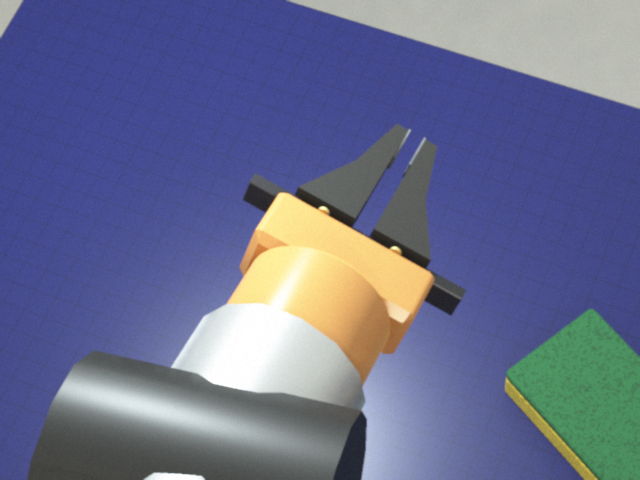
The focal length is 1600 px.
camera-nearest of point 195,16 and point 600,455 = Point 600,455
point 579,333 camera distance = 0.886 m
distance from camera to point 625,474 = 0.846 m
